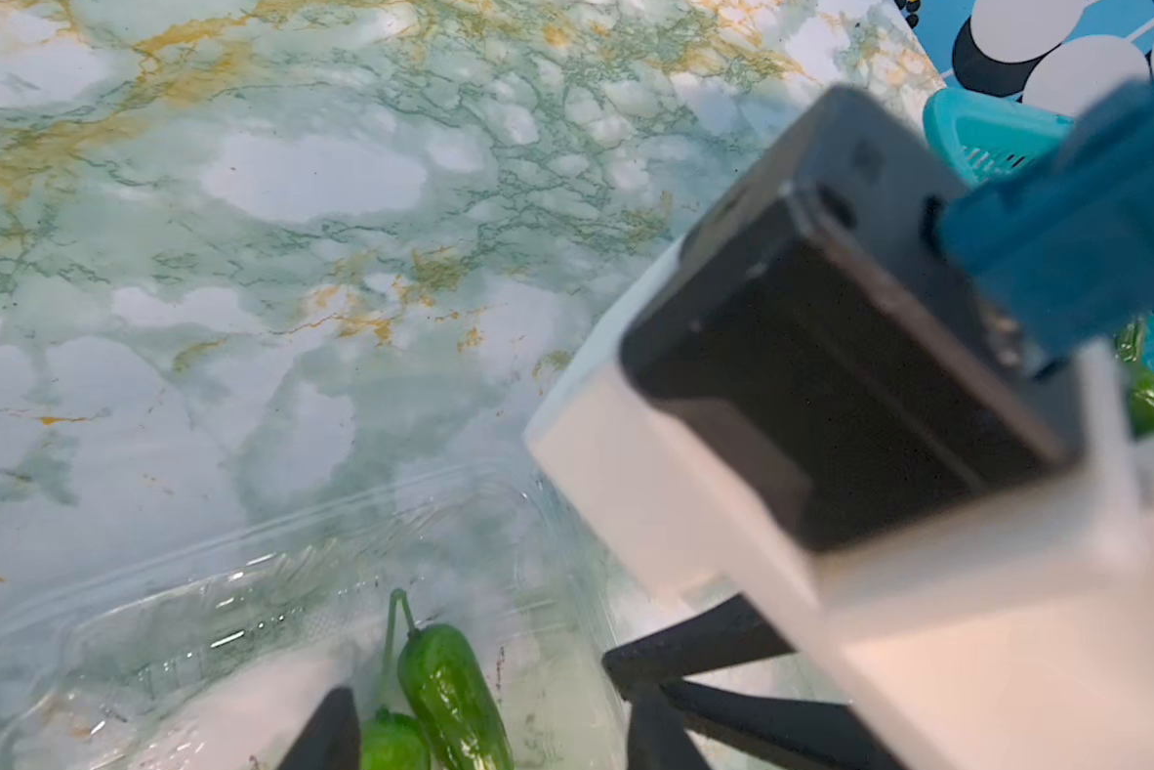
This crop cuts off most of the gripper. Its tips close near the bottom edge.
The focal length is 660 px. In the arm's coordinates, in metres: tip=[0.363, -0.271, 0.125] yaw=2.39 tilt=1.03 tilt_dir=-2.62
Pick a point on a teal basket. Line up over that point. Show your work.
Teal basket: at (986, 135)
Where the gripper would land: (309, 724)
Gap right in the image: about 0.241 m
Gap up in the image: about 0.208 m
Image right, in the arm's axes = (cos(yaw), sin(yaw)) = (cos(2.39), sin(2.39)) = (-0.731, 0.683)
Image up, in the arm's axes = (-sin(yaw), cos(yaw)) = (-0.683, -0.731)
Move = gap right * image right + gap up * image up = 0.241 * (-0.731, 0.683) + 0.208 * (-0.683, -0.731) = (-0.318, 0.013) m
Target = tip + move = (0.363, -0.271) + (-0.318, 0.013) = (0.045, -0.258) m
Distance to move = sqrt((-0.318)^2 + 0.013^2) = 0.318 m
Already lined up (within 0.02 m)? 0.318 >= 0.02, so no
